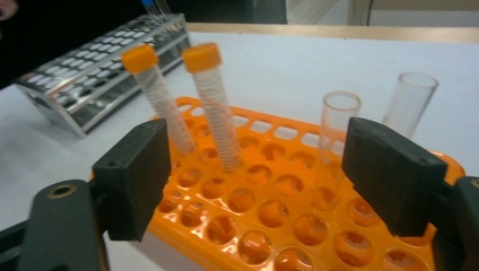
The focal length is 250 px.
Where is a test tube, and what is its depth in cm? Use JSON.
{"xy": [140, 59], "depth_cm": 15.0}
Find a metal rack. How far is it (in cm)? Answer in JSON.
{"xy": [77, 87], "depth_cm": 32.8}
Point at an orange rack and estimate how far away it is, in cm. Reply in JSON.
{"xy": [238, 217], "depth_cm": 14.6}
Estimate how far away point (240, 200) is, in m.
0.159
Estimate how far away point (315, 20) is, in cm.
222.2
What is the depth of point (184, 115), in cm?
23.5
